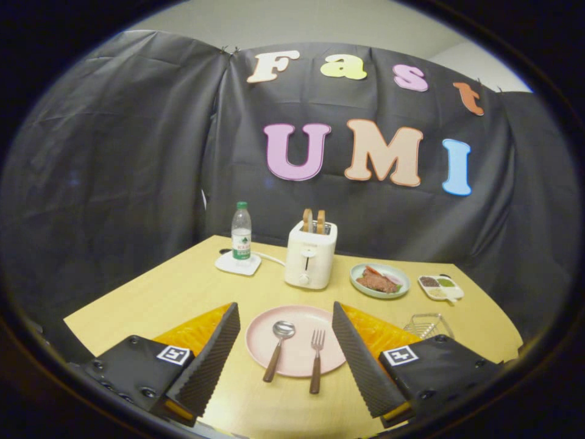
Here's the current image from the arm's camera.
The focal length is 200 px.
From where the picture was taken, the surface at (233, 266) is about 58.7 cm away.
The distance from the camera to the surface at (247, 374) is 21.8 cm.
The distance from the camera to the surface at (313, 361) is 25.9 cm.
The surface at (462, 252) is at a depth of 73.1 cm.
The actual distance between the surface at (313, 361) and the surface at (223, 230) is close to 83.7 cm.
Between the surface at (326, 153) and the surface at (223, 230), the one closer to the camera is the surface at (326, 153).
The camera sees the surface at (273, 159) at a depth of 88.0 cm.
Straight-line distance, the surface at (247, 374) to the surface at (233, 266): 40.3 cm.
